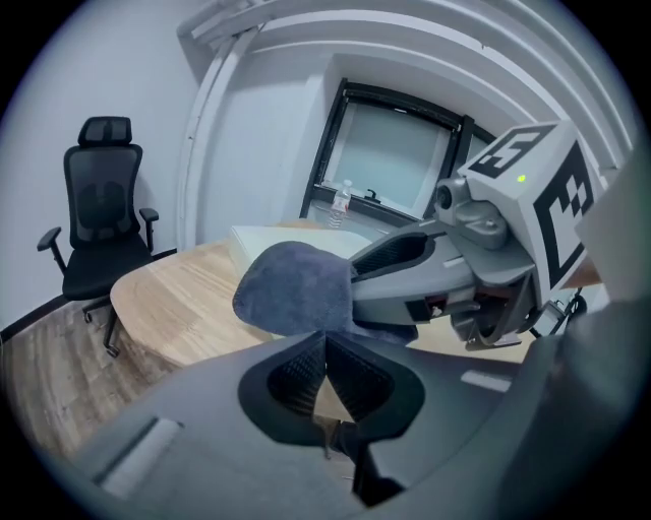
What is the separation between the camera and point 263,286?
4.25 inches

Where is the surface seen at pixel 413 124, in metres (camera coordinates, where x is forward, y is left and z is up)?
(0.799, -0.627, 0.947)

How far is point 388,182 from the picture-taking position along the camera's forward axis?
0.987m

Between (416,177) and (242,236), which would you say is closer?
(242,236)

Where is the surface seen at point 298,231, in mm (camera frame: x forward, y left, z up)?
(331, 58, 58)

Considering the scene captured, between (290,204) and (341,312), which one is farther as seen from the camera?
(290,204)

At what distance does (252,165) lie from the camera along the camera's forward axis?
85.7cm

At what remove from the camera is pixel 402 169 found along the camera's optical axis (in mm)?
931

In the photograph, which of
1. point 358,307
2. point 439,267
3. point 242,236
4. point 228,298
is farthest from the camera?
point 242,236

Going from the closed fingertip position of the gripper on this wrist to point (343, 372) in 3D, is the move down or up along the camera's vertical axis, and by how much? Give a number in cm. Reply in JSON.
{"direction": "down", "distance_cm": 1.8}

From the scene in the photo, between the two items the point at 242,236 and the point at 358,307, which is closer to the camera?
the point at 358,307

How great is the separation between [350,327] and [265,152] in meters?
1.065

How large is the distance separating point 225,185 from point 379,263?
1264mm

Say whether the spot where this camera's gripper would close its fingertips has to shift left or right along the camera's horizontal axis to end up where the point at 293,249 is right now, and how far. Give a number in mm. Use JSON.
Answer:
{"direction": "left", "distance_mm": 33}

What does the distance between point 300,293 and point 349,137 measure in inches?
49.43

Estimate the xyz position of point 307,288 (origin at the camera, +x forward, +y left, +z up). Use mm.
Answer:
(100, 12, -21)

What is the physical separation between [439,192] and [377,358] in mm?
119

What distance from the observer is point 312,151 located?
2.928 feet

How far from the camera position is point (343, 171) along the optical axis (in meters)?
1.045

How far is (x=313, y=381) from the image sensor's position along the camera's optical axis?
0.284 ft

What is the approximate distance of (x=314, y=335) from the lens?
0.097m

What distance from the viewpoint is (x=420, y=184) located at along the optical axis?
92.8 centimetres

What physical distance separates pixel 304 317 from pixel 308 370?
0.111ft

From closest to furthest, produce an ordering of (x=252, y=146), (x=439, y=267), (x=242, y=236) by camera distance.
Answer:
(x=439, y=267), (x=242, y=236), (x=252, y=146)

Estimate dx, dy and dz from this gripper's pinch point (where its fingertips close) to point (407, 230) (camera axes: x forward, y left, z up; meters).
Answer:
(0.018, -0.066, 0.078)

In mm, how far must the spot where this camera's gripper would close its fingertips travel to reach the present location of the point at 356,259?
62

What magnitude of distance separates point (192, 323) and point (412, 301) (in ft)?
0.676
